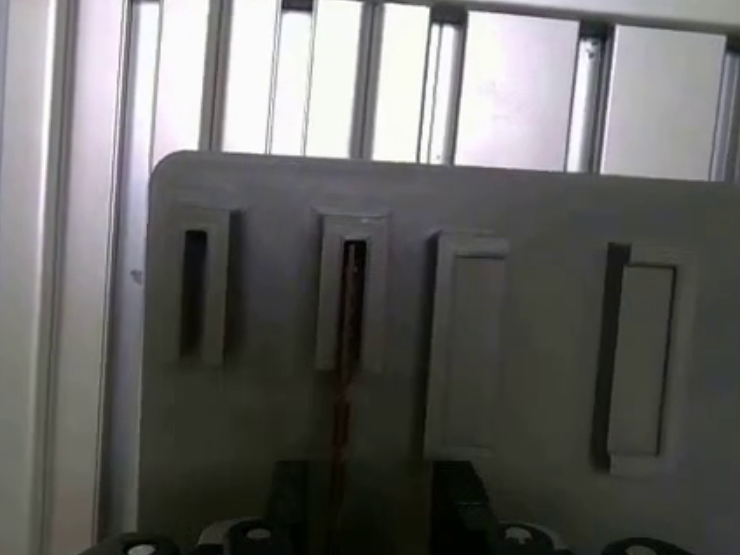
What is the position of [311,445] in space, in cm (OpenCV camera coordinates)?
(-1.5, 4.4, 17.8)

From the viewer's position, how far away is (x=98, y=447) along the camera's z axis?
18.0 centimetres

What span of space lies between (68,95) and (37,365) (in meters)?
0.072

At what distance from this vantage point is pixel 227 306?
0.172m

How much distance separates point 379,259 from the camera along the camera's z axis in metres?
0.164

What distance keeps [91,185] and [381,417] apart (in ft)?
0.318

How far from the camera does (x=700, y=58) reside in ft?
0.613

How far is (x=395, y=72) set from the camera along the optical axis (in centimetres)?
18.0

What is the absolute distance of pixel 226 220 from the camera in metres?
0.165

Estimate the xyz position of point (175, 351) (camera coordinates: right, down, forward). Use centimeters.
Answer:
(-4.9, 1.9, 17.1)

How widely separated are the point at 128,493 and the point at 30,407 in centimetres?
3.5

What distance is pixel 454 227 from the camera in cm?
17.6

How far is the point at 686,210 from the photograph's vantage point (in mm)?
182

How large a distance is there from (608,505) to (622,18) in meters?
0.128

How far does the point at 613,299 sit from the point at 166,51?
13.1 centimetres

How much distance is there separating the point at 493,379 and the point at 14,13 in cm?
15.5

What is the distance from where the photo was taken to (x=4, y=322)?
17.6 cm

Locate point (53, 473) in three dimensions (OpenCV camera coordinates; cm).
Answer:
(-8.6, 5.3, 18.0)
